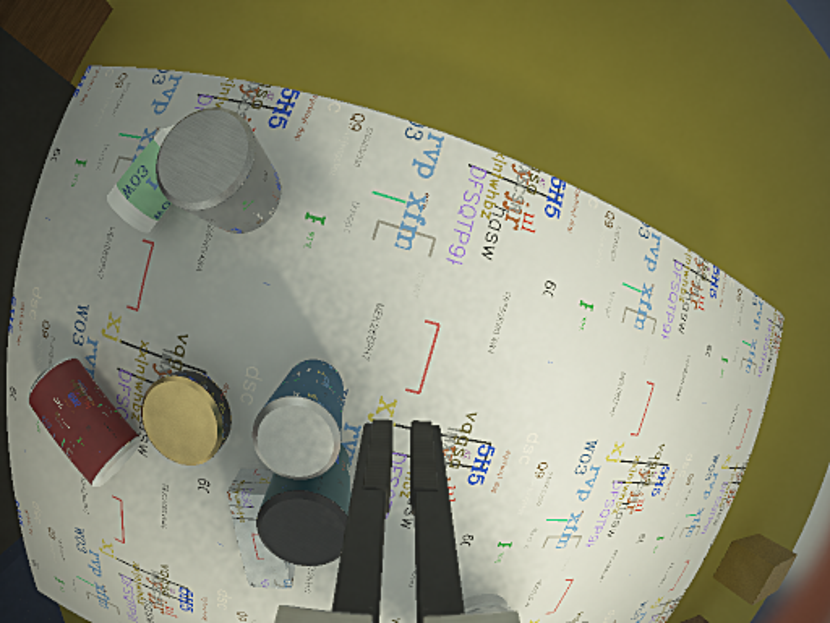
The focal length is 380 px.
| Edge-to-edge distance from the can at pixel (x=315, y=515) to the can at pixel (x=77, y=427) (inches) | 5.6 inches |
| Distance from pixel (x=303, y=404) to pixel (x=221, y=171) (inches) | 6.1 inches |
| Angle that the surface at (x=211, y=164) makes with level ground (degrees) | 0° |
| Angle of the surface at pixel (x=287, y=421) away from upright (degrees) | 90° |
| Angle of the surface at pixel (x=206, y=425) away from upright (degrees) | 90° |
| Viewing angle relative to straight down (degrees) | 10° |
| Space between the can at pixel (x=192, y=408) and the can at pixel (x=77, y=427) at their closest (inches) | 0.6 inches |
